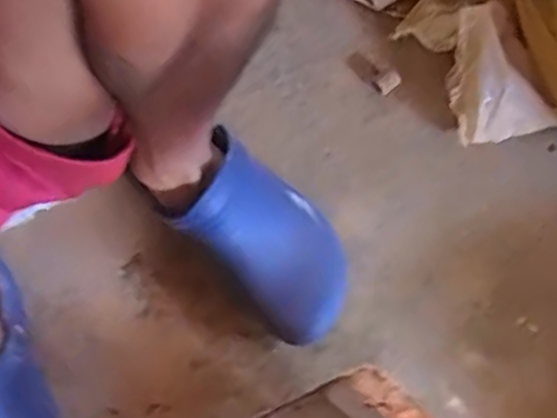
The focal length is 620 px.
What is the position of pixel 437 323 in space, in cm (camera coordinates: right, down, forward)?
(15.5, 11.1, 61.0)

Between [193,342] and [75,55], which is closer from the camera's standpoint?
[75,55]

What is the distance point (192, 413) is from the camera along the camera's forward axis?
0.573 m

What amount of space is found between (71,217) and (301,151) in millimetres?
238

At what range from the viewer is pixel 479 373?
600 mm

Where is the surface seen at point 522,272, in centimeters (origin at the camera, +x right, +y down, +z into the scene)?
(24.2, 6.3, 62.5)

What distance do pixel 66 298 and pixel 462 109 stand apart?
0.427m

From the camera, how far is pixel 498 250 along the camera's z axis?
62.8cm

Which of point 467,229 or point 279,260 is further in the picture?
point 467,229

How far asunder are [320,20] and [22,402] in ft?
1.524

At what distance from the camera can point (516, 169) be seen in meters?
0.640

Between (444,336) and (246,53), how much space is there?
395 mm

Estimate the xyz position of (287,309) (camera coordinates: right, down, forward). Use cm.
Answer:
(0.8, 8.7, 53.8)

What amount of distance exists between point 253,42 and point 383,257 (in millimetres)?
353

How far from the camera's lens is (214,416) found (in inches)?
22.63

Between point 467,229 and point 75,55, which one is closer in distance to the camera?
point 75,55

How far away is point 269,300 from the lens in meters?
0.539

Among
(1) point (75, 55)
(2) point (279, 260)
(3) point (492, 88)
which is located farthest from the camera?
(3) point (492, 88)

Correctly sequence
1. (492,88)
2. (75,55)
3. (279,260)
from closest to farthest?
(75,55) → (279,260) → (492,88)

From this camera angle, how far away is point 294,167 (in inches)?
25.15

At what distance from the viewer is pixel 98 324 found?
0.587 m

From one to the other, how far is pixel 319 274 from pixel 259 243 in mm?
60

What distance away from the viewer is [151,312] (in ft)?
1.940
